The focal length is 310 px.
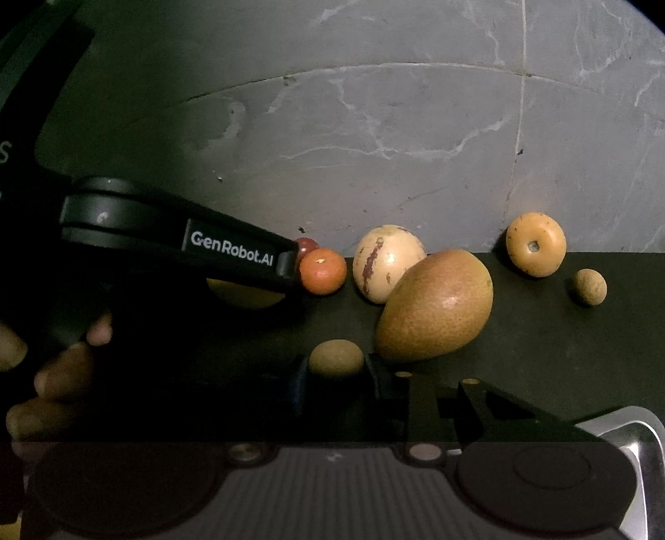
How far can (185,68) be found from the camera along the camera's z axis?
0.500 ft

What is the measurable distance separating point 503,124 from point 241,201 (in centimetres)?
19.8

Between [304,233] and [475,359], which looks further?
[304,233]

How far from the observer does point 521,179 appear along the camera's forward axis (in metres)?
0.182

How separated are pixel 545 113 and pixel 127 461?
26.4 centimetres

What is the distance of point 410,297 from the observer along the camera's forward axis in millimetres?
151

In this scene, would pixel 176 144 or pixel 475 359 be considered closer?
pixel 475 359

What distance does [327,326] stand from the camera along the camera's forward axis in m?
0.200

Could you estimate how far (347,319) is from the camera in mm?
202

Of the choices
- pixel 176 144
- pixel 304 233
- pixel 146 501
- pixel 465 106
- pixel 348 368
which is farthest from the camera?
pixel 304 233

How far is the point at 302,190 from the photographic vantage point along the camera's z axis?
0.709 ft

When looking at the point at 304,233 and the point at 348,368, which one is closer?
the point at 348,368

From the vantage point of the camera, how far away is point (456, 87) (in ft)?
0.491

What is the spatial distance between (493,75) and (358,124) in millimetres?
97

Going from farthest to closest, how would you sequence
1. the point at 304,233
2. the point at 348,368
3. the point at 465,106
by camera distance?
the point at 304,233, the point at 465,106, the point at 348,368

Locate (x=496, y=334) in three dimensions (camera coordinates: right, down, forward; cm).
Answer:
(11.0, 3.1, 17.4)

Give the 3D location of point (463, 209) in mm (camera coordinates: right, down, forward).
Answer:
(103, -56, 207)

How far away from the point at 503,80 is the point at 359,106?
98 millimetres

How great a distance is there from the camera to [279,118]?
0.181 metres

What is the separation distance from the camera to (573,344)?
0.507 feet

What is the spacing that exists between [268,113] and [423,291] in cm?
14.7

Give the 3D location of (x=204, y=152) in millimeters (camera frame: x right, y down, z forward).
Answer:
(-86, -97, 198)
